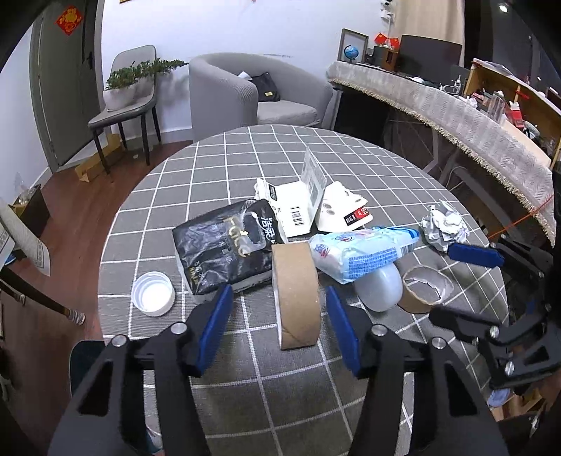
1. The white lid at pixel (153, 293) vs the round bench at pixel (350, 158), which is nearer the lens? Format: JSON
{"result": "white lid"}
2. Say how far the spot at (197, 118) is from the round bench at pixel (350, 158). In centimeters, please. Format: JSON
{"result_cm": 98.2}
3. Is the black plastic wrapper at pixel (224, 245) out past 20 centimeters from the camera? Format: JSON
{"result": false}
4. What's the depth of the blue-and-white packet at pixel (361, 250) in this frame, in centimeters? Format: JSON
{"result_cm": 11.7}
5. Distance of the spot at (404, 258) relative to the pale round tub at pixel (380, 287), in centimeters? Format: JSON
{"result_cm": 8.0}
6. Depth of the pale round tub at pixel (380, 287) from the viewer, in centimeters? Format: JSON
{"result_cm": 11.8}
